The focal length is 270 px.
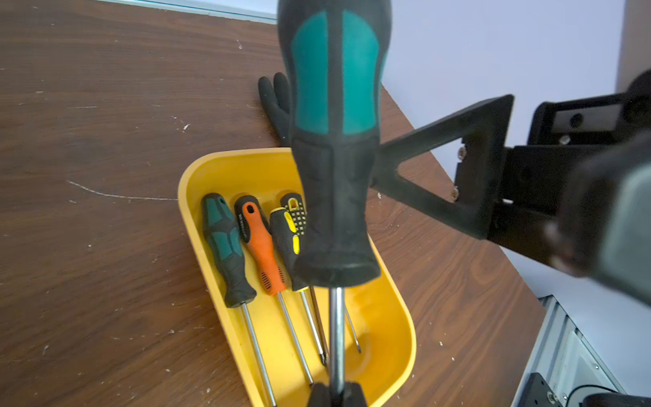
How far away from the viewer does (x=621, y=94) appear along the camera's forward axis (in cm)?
11.0

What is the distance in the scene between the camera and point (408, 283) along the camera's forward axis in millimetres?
372

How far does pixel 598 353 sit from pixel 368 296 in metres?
0.56

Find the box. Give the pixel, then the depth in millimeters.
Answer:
(391, 349), 262 millimeters

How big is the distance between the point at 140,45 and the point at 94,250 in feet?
0.87

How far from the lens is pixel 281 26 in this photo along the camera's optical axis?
72 millimetres

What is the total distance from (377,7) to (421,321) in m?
0.36

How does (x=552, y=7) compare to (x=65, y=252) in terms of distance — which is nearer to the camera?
(x=65, y=252)

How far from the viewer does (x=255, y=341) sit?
240 millimetres

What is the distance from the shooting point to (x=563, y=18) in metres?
0.45

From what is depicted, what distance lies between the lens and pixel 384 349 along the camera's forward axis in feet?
0.88

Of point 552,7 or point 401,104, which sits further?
point 401,104

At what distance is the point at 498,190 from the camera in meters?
0.14

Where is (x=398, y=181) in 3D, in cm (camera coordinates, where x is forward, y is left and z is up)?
(12.3, -3.3, 0.9)

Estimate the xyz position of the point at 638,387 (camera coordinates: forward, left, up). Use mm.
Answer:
(459, -600, -327)

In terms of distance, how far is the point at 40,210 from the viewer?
234 millimetres

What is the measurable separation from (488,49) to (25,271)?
2.278 ft

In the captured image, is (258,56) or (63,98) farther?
(258,56)
